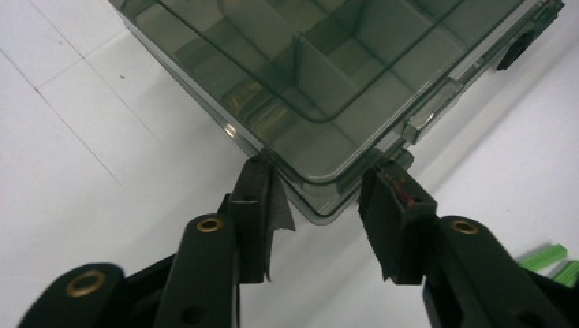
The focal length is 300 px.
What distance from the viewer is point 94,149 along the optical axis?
15.7 centimetres

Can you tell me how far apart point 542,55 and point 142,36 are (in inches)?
8.81

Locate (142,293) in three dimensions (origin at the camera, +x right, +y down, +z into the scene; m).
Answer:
(-0.033, 0.028, 0.065)

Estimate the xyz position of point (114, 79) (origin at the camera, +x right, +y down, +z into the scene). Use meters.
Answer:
(-0.100, -0.048, 0.167)

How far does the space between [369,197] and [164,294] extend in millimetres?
65

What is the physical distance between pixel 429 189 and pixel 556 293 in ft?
0.321

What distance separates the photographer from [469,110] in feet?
0.555

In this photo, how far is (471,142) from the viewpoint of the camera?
0.164 meters

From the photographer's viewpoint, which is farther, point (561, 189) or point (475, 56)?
point (561, 189)

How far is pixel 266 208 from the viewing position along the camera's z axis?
3.26 inches

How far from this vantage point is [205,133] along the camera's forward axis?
0.528 feet

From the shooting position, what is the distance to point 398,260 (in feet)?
0.248

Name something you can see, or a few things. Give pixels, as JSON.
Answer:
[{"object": "box", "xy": [328, 75]}]

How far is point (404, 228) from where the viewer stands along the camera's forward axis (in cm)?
7.2

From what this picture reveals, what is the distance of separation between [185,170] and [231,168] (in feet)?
0.080

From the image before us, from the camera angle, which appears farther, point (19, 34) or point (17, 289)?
point (19, 34)

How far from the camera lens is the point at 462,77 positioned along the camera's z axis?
0.419 feet

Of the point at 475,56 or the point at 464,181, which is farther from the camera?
the point at 464,181
